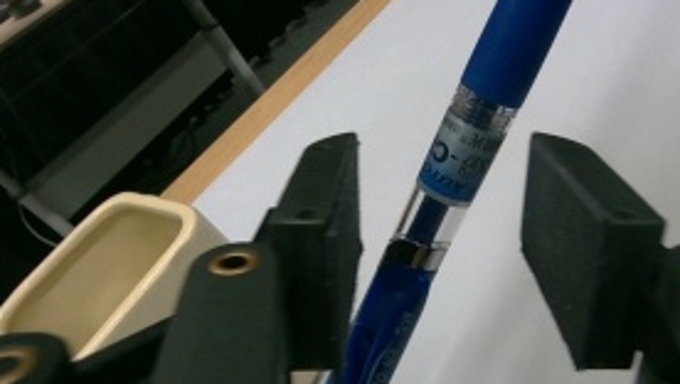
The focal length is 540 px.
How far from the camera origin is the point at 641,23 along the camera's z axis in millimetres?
334

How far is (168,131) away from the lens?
2253 millimetres

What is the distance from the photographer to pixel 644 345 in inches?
2.99

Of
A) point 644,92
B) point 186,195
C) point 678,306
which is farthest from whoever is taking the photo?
point 186,195

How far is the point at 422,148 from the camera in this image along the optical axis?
0.357 meters

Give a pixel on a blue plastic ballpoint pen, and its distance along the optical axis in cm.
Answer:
(464, 168), 10.7 cm

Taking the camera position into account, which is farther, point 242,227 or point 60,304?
point 242,227

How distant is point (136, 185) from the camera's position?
2.173 metres

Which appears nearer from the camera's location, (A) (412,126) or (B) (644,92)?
(B) (644,92)

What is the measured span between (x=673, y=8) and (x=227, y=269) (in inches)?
14.38

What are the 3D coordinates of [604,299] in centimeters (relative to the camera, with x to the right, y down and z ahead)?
(4.0, 1.6, 7.6)

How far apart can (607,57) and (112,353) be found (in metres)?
0.339

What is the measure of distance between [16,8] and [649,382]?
1.449 m

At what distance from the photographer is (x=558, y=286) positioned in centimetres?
9.0

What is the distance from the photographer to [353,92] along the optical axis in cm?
45.9

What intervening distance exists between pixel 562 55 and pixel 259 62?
7.257 ft

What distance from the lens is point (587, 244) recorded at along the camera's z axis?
0.078m

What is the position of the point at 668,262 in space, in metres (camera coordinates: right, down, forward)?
(0.046, 0.010, 0.070)
